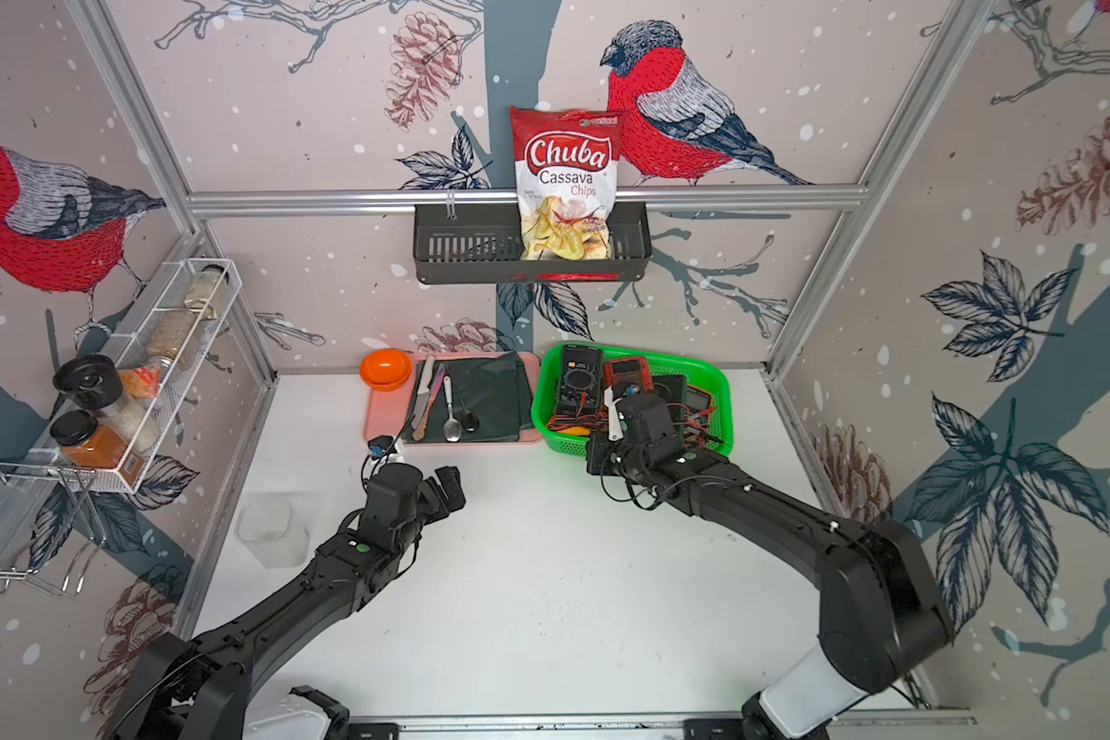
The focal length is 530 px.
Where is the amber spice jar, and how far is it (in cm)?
(83, 442), 60.4 cm
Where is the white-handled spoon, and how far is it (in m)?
(452, 428), 1.122 m
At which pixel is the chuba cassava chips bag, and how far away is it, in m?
(564, 163), 0.829 m
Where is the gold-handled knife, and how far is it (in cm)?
(419, 432), 110.6 cm
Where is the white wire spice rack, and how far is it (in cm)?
(110, 430), 63.5 cm
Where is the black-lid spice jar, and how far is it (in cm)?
(92, 382), 62.7 cm
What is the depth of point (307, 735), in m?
0.610
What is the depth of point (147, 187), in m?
0.873
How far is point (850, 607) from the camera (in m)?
0.451
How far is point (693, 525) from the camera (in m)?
0.985
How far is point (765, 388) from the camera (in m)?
1.200
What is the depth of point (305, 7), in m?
0.758
